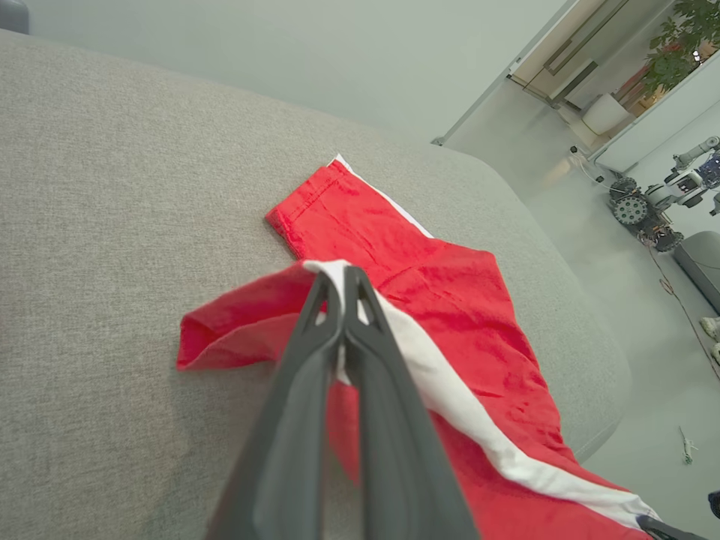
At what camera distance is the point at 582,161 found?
3.200m

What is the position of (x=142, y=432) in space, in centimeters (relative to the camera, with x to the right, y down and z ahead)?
(-10.5, 7.9, 16.9)

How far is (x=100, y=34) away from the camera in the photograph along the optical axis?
19.48 inches

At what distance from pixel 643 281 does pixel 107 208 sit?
9.244 ft

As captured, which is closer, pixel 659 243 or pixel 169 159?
pixel 169 159

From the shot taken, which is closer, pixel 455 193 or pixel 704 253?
pixel 455 193

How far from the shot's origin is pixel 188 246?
0.226 metres

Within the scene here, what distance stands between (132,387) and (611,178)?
12.598ft

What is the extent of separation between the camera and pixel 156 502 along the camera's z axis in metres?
0.163

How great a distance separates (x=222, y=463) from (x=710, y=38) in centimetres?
500.0

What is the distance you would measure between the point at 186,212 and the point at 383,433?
8.71 inches

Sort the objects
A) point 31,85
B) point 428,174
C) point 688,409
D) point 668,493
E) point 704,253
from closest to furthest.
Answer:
point 31,85 → point 428,174 → point 668,493 → point 688,409 → point 704,253

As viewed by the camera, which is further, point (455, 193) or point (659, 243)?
point (659, 243)

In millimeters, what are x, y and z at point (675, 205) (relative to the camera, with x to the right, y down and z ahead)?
(2349, -480, 2829)

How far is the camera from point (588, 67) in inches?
142.16

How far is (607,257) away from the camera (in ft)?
7.319

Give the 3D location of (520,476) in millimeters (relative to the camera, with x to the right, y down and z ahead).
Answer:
(94, 122, 224)

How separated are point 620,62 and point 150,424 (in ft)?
16.114

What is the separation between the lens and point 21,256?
16.8 cm

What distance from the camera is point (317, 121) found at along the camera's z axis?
16.33 inches

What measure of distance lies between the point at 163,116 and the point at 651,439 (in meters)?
1.818

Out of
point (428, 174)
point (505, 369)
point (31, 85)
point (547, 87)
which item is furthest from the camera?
point (547, 87)

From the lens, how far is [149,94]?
11.02 inches
